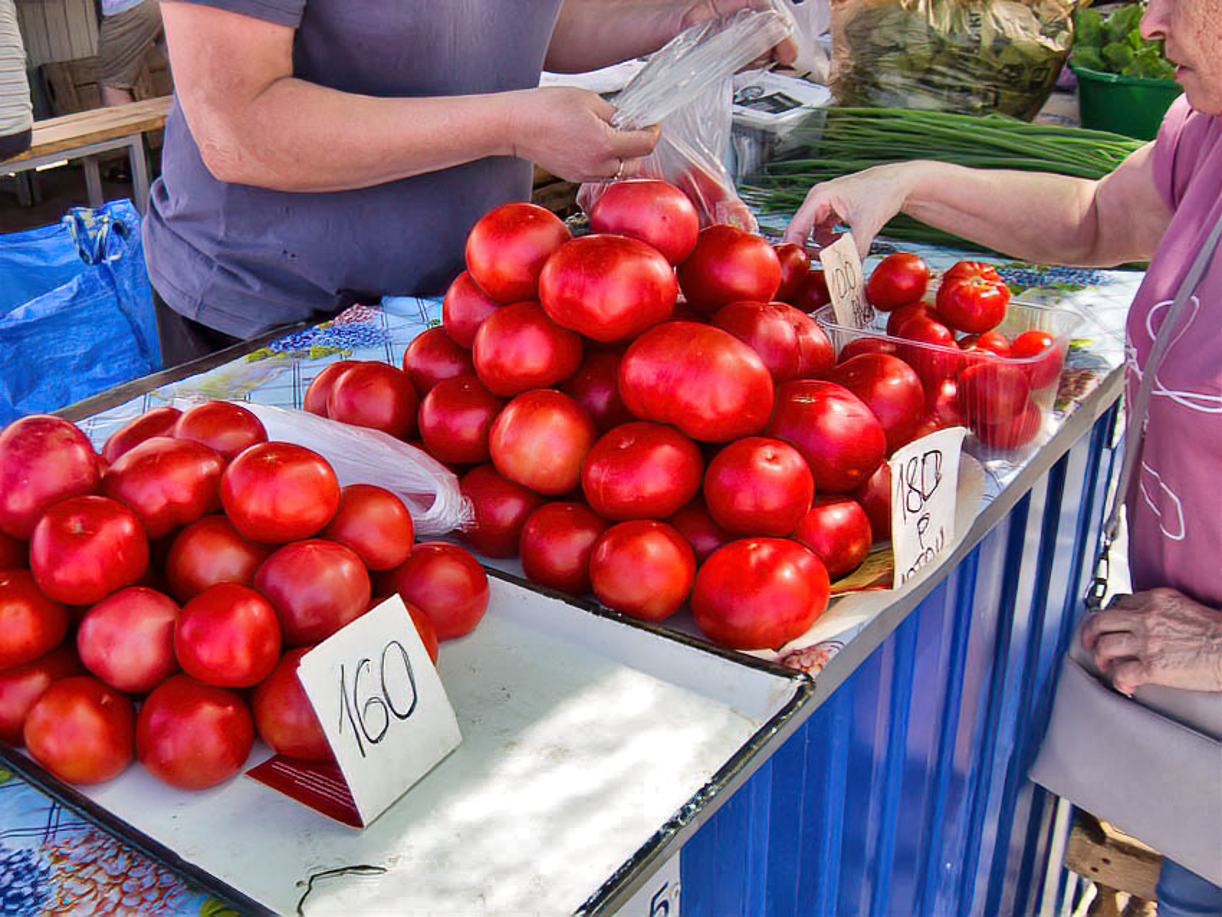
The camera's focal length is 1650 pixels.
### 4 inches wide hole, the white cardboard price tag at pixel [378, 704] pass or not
Yes.

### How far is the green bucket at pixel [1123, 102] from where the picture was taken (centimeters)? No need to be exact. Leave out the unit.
235

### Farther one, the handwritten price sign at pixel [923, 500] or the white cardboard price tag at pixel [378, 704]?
handwritten price sign

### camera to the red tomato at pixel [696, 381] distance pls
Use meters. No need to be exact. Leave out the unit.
1.11

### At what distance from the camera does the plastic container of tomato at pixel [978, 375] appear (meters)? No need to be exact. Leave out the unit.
1.32

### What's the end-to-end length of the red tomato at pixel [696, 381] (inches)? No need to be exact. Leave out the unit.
4

